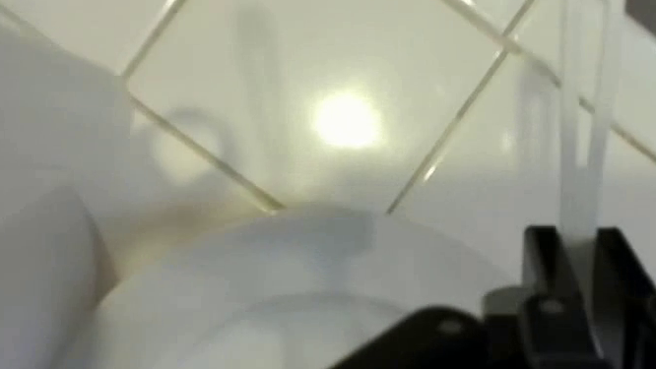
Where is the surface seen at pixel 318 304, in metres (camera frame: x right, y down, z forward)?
(-0.003, 0.046, 0.281)

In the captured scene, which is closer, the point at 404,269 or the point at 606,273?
the point at 606,273

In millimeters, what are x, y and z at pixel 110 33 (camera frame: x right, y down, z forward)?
(-82, -58, 296)

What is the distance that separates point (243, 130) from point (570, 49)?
0.161 meters

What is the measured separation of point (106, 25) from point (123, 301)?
0.106 meters

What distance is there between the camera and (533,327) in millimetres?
117

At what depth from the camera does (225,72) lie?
0.292 metres

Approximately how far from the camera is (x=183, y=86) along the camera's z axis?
0.294 m

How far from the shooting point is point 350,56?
28.6 centimetres

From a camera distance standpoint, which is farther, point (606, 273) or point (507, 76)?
point (507, 76)

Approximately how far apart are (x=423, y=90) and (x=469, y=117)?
0.021 metres

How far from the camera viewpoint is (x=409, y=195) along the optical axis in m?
0.285

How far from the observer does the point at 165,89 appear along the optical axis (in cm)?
29.5

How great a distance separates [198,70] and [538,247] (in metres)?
0.181

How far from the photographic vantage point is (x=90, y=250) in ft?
0.960

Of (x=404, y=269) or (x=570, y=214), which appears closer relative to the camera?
(x=570, y=214)

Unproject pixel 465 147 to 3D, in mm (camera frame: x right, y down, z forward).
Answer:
(55, -15, 282)

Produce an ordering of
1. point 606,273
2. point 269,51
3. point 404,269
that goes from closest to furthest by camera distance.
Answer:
point 606,273 < point 404,269 < point 269,51

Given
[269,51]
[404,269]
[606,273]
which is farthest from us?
[269,51]

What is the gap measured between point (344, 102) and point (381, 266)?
6.6 centimetres

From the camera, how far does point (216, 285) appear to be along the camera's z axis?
0.276 meters

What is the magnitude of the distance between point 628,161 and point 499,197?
0.054 m

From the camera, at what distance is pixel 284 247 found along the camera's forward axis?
0.895ft
